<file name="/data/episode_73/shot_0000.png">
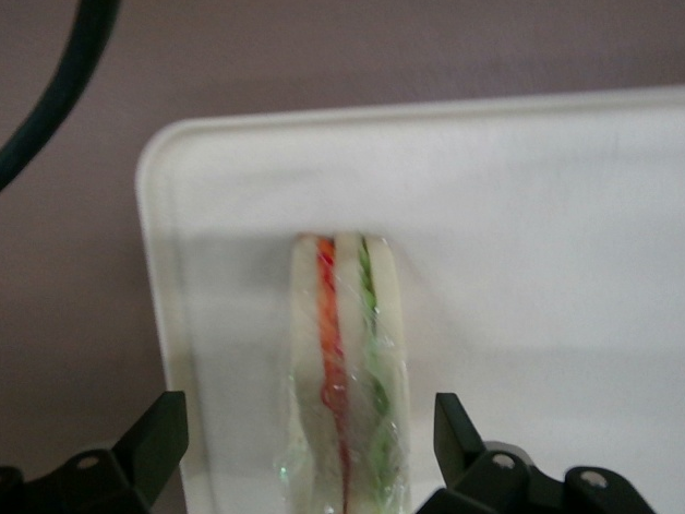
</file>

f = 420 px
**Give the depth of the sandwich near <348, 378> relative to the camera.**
6.6 inches

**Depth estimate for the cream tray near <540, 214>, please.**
8.1 inches

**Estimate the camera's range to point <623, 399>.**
8.7 inches

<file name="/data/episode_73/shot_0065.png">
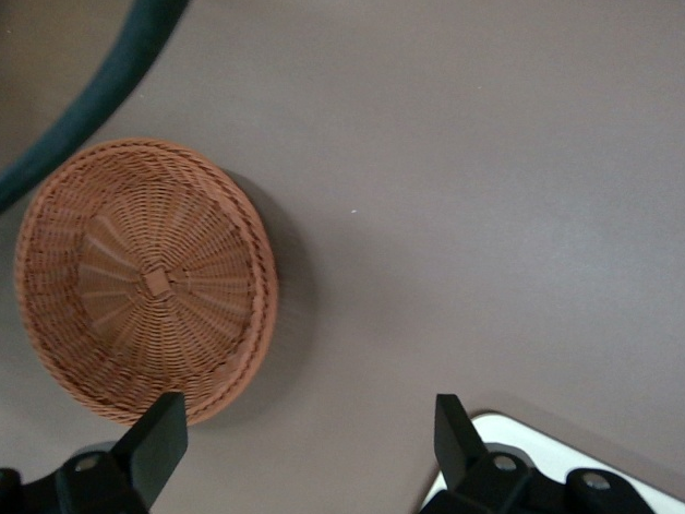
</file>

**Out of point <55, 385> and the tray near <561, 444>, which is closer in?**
The tray near <561, 444>

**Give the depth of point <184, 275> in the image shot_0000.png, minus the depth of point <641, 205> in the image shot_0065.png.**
-5.6 inches

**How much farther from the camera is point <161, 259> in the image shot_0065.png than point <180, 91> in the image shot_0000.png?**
9.4 inches

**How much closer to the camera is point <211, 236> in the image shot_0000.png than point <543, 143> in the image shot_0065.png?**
6.3 inches

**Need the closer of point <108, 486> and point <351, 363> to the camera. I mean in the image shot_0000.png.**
Point <108, 486>

